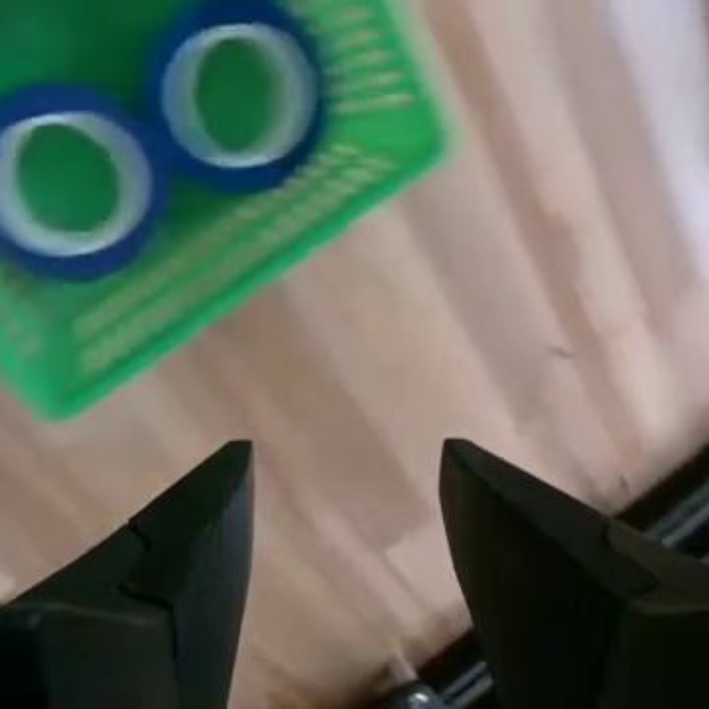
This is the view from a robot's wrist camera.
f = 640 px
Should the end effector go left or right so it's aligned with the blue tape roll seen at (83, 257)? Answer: Left.
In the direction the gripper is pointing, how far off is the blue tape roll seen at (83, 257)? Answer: 108 mm.
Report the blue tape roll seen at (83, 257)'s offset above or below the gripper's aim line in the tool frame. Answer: Up 14 mm.
